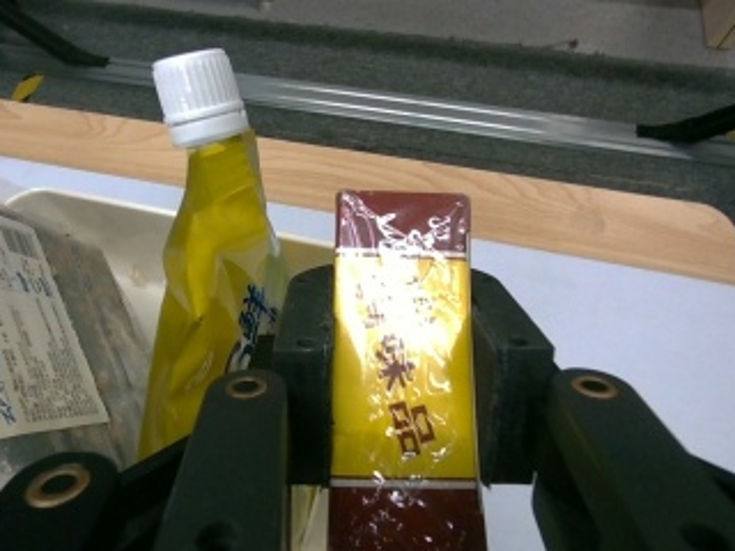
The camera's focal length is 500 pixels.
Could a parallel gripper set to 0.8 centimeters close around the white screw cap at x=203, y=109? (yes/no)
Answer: No
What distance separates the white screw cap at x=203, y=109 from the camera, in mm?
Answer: Roughly 121 millimeters
